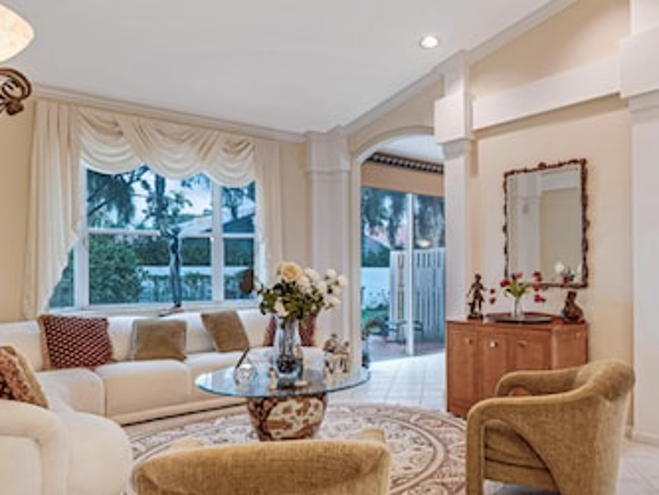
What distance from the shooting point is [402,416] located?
4.30m

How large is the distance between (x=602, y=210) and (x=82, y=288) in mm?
4717

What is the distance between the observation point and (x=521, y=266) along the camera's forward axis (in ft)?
14.1

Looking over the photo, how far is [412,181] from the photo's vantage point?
7.75 m

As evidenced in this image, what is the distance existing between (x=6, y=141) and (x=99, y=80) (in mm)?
914

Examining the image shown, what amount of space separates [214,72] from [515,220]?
2898 millimetres

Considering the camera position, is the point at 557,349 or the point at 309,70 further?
the point at 309,70

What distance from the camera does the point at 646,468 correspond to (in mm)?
2870

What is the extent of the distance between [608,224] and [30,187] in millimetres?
4805

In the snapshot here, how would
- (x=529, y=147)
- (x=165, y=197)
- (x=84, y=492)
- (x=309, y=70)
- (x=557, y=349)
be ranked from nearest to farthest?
(x=84, y=492) → (x=557, y=349) → (x=529, y=147) → (x=309, y=70) → (x=165, y=197)

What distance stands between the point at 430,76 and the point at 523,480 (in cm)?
402

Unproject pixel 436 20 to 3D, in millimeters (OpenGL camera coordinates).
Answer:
(875, 1790, -4302)

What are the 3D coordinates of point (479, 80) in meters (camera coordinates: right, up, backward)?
(1.36, 1.49, -4.72)

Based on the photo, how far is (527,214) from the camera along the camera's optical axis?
4266 millimetres

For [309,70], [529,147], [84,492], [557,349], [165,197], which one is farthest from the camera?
[165,197]

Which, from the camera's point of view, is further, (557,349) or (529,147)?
(529,147)

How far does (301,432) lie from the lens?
326 centimetres

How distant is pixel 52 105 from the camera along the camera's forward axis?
5.38m

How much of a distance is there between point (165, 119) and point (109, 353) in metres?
2.41

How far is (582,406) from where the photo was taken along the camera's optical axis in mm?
2164

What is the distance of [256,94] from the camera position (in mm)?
5516

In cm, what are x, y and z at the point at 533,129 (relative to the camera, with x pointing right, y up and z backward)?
(169, 97, -425)

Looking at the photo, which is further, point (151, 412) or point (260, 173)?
point (260, 173)
